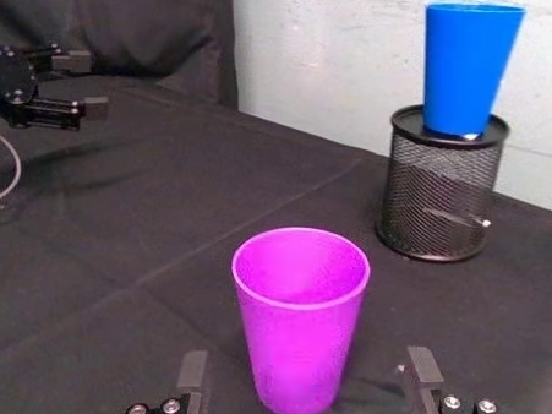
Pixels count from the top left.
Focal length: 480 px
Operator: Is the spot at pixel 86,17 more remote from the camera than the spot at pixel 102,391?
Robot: Yes.
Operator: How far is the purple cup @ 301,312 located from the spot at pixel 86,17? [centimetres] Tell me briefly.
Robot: Around 76.0 cm.
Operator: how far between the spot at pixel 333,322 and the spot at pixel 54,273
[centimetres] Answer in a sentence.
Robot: I get 23.4 cm.
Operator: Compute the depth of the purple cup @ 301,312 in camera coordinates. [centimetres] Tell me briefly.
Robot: Close to 19.6 cm.
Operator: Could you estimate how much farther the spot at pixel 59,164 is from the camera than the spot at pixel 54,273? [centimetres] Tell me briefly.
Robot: 17.2 cm farther.
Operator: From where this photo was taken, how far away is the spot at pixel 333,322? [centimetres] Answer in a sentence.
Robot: The spot at pixel 333,322 sits about 20.5 cm away.
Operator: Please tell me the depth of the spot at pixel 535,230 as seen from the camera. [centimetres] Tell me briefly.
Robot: 40.3 cm.
